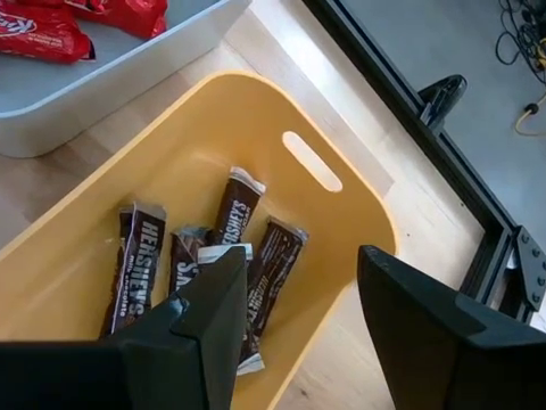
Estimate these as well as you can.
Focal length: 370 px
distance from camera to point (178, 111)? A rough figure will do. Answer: Depth: 17 centimeters.
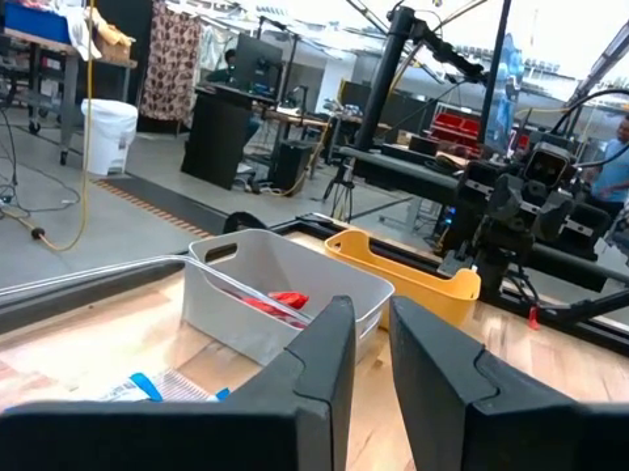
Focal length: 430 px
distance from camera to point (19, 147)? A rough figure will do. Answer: Depth: 405 centimeters.
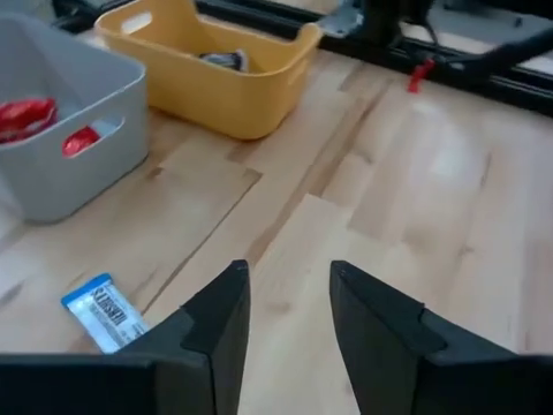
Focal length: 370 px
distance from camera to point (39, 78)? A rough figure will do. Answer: Depth: 38 centimeters.
